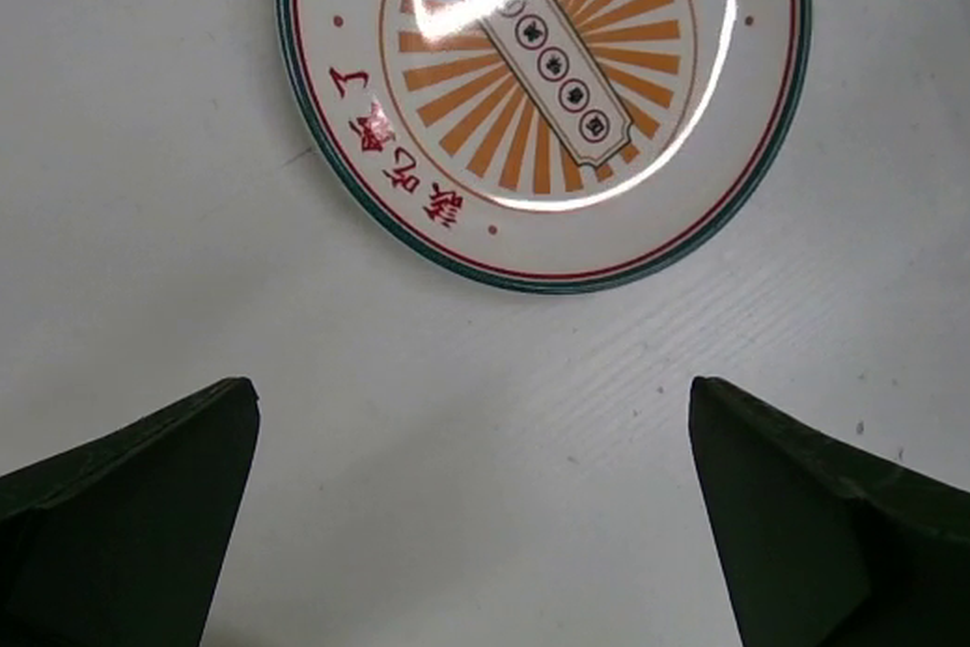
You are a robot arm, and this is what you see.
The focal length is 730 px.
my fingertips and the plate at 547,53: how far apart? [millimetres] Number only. 143
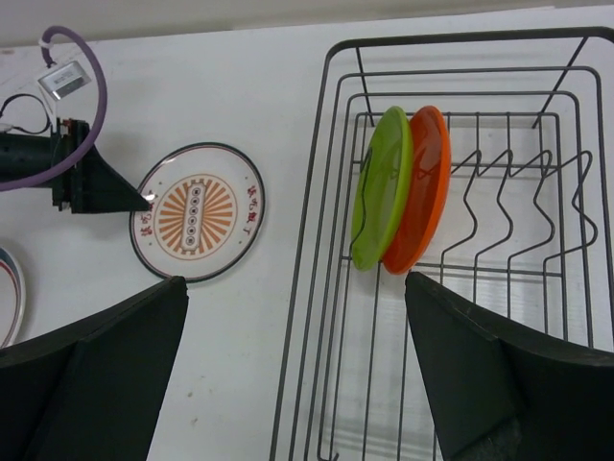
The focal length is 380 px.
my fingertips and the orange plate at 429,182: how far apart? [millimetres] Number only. 173
